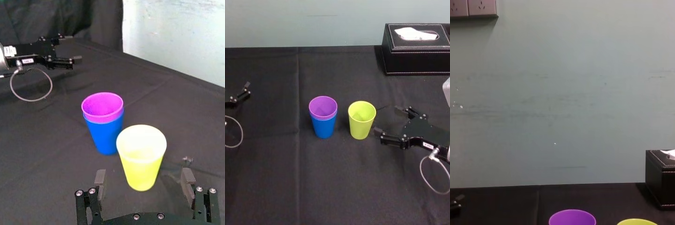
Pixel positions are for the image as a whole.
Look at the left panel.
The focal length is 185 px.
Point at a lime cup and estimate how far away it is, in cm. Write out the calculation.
Pixel: (141, 155)
Opposite edges: (128, 184), (147, 125)
Apparent size = √((147 − 128)² + (184 − 125)²) = 62 px
Real size ≈ 9.4 cm
Distance from the camera = focal length × real size ÷ apparent size = 185 × 9.4 ÷ 62 = 28.0 cm
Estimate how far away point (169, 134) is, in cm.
36.3
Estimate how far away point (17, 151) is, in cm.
33.6
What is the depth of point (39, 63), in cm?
40.0
